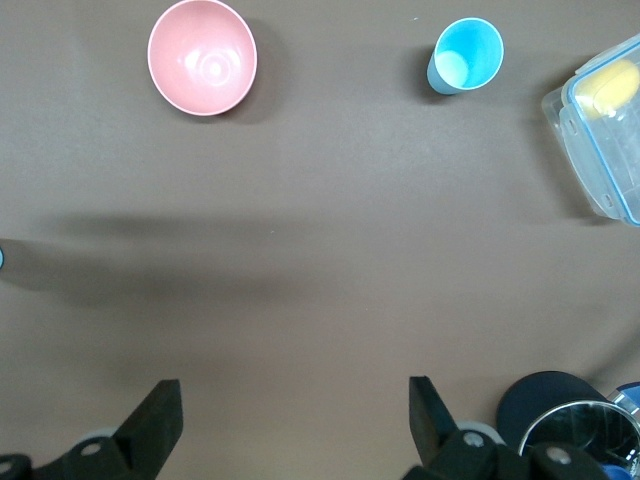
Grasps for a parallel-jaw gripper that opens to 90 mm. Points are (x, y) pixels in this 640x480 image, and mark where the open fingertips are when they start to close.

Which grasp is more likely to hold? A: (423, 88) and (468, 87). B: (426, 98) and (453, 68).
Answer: B

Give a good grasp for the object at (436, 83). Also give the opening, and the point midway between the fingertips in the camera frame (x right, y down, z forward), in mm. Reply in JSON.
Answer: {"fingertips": [[430, 90], [447, 75]], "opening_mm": 26, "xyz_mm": [144, -196, 475]}

